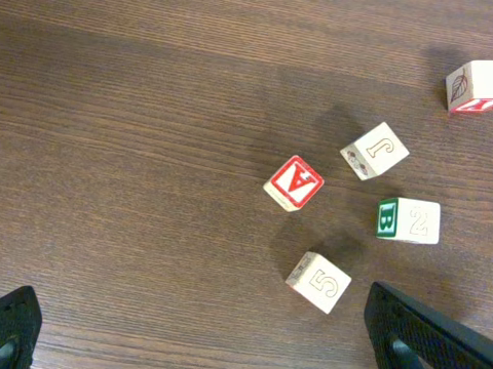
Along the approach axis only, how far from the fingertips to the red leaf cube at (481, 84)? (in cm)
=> 19.2 cm
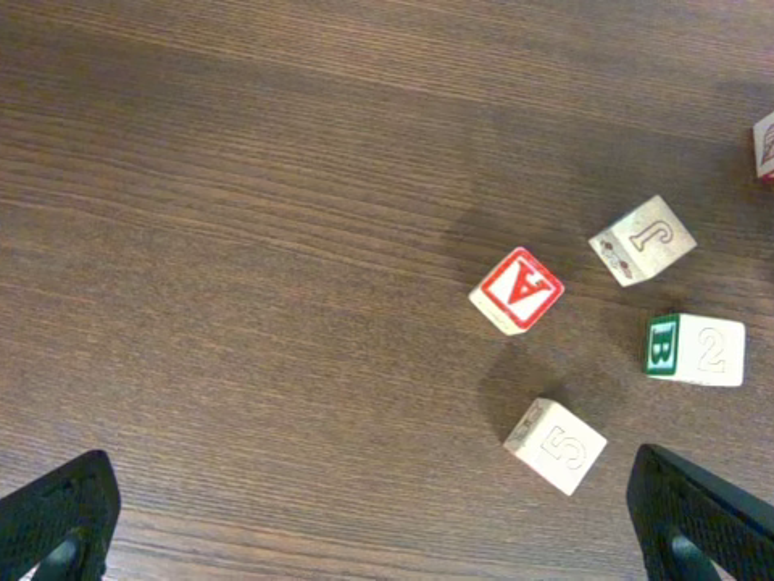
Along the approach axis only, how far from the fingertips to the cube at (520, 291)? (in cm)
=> 14.9 cm
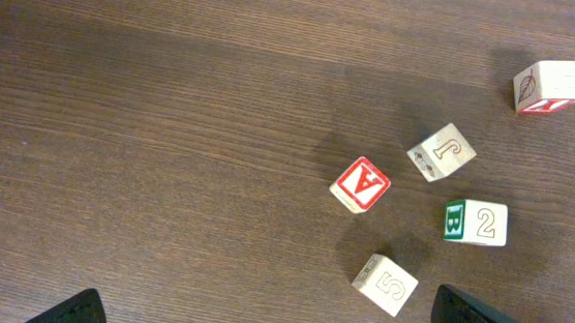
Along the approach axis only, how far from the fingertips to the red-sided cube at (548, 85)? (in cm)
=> 19.2 cm
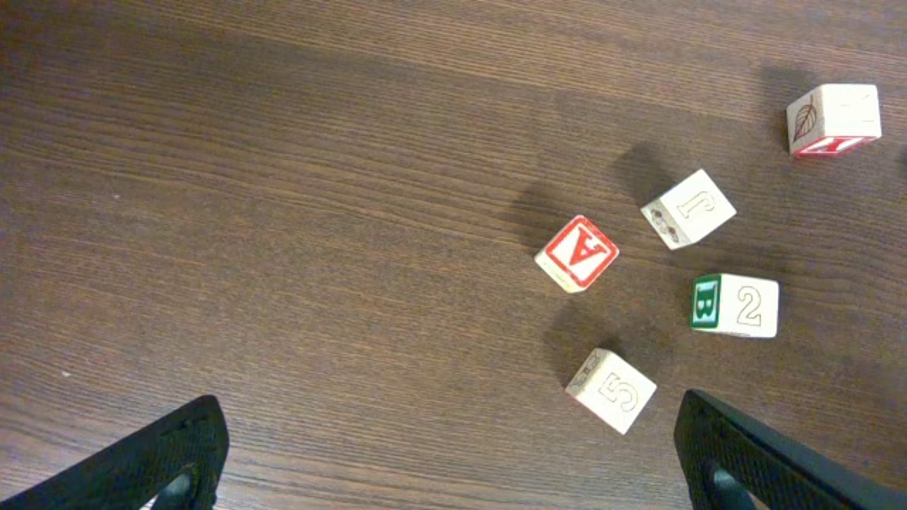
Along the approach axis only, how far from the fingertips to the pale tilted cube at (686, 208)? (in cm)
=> 16.2 cm
